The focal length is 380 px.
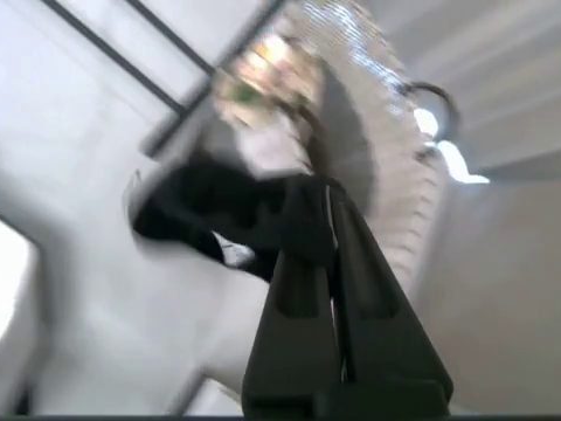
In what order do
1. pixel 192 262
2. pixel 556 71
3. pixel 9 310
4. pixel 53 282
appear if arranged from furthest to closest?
pixel 556 71, pixel 192 262, pixel 53 282, pixel 9 310

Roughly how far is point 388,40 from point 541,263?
2.754ft

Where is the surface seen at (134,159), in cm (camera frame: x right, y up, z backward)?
(-33.1, 11.6, -87.2)

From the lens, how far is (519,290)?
3.465 ft

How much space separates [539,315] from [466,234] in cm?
36.9

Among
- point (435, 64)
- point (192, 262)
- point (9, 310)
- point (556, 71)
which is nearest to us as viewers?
point (9, 310)

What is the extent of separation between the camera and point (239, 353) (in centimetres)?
93.8

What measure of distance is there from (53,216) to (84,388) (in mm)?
354

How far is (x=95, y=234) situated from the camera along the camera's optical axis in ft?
2.67

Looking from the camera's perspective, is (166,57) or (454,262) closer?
(166,57)

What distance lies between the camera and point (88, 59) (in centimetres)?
84.6

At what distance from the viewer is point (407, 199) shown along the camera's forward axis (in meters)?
0.72

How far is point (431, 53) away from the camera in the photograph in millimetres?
1206

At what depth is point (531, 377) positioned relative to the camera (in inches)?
35.74

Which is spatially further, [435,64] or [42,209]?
[435,64]

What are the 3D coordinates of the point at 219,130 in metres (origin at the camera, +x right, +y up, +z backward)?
(-0.115, 0.151, -0.718)

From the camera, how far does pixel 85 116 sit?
0.83 metres

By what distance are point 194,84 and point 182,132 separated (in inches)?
5.40

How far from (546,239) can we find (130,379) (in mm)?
1181

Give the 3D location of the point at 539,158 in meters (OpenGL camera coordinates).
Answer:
(0.897, 0.180, -1.277)

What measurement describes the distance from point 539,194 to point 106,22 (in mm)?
1345

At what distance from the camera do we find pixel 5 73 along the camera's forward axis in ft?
2.51

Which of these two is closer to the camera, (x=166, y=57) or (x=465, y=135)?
(x=166, y=57)
